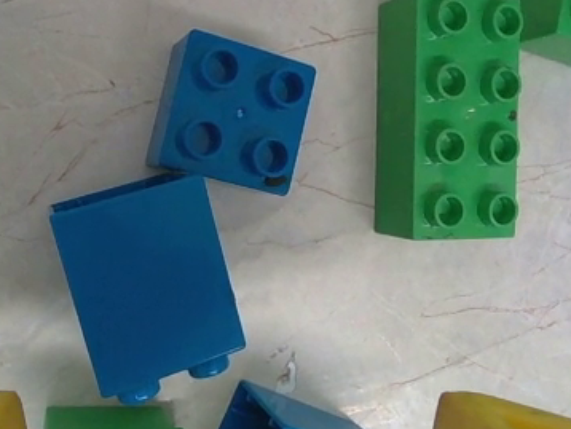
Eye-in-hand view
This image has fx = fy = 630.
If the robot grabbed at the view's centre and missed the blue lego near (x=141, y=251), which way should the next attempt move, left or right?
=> left
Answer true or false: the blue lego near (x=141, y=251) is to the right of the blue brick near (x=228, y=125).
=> false
